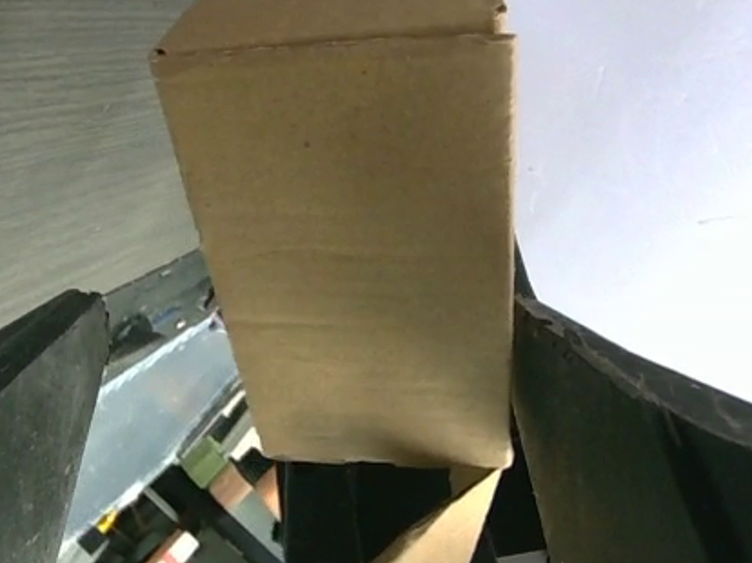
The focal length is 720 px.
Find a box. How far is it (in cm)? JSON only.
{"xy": [336, 80], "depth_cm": 9.7}
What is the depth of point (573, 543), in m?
0.108
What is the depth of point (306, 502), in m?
0.206
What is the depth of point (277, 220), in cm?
11.3
